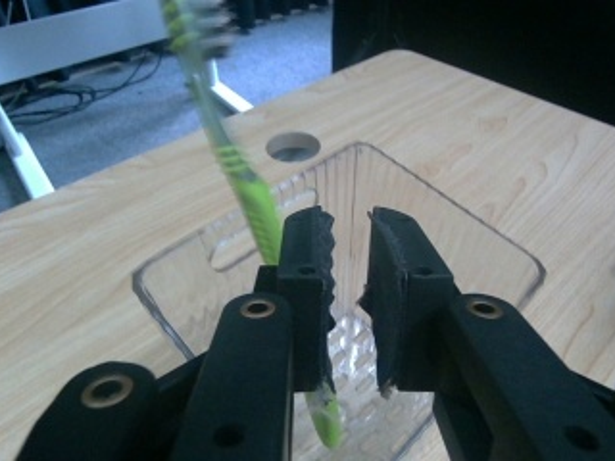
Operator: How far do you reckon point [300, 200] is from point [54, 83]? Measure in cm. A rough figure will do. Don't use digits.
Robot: one hundred ninety-one centimetres
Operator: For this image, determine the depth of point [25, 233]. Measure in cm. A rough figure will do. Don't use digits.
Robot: thirty-one centimetres
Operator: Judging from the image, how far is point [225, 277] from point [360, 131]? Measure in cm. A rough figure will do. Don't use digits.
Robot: twenty-seven centimetres
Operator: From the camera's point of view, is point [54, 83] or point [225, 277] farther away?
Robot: point [54, 83]
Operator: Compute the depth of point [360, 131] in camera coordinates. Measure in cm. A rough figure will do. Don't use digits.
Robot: forty centimetres
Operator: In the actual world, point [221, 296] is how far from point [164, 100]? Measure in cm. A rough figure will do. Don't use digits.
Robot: one hundred sixty-seven centimetres
